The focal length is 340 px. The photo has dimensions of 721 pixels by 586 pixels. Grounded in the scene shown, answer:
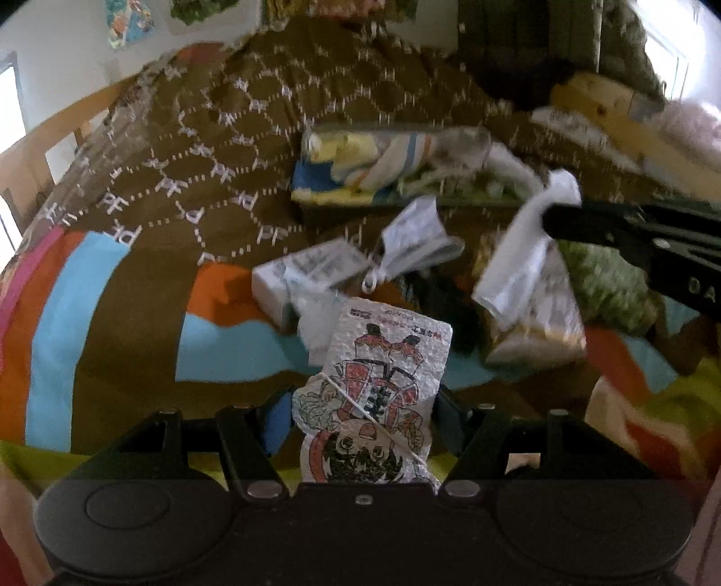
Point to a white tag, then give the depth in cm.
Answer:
[414, 235], 31.5 cm

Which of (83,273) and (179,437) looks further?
(83,273)

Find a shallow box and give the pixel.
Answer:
(361, 198)

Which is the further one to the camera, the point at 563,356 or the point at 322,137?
the point at 322,137

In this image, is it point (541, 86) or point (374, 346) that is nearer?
point (374, 346)

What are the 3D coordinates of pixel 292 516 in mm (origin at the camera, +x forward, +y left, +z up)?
(52, 13, -36)

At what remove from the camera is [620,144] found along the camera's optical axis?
1.646 ft

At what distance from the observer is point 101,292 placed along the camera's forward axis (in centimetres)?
21.3

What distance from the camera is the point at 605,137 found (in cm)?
52.0

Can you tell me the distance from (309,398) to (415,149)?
0.44 meters

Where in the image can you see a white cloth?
(517, 253)

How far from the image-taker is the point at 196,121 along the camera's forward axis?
0.45 m

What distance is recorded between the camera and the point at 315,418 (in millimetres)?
131

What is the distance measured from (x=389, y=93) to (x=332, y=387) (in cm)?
65.0

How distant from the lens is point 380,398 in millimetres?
133

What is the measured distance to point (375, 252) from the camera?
1.058ft

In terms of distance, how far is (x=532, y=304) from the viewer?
0.27m

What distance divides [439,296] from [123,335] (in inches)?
10.67

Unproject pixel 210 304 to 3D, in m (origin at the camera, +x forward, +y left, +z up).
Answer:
(0.275, 0.135, 0.008)

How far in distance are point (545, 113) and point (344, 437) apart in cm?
83.4
